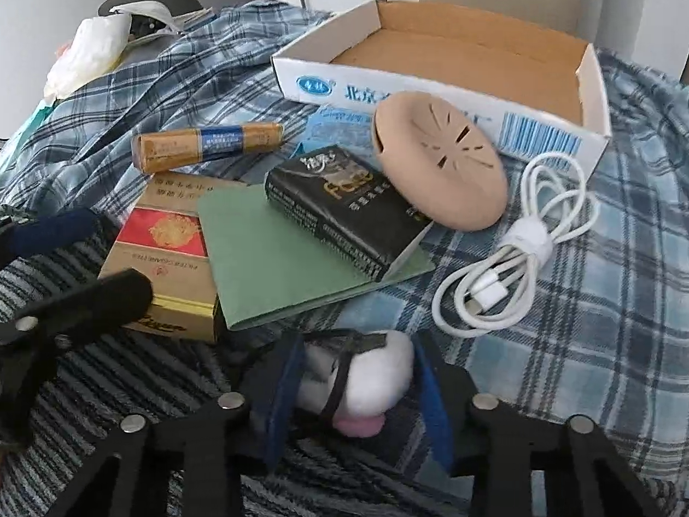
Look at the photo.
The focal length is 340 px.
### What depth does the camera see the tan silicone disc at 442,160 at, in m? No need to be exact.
About 0.15 metres from the camera.

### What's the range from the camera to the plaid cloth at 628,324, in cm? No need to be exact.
It's about 12 centimetres away.

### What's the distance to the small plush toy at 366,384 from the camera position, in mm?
Close to 98 millimetres.

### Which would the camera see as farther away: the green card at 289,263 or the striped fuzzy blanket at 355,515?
The farther one is the green card.

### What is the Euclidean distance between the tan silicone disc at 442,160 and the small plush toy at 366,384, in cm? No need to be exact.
Somewhere around 10 centimetres.

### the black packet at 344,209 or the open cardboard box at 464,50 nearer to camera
Should be the black packet.

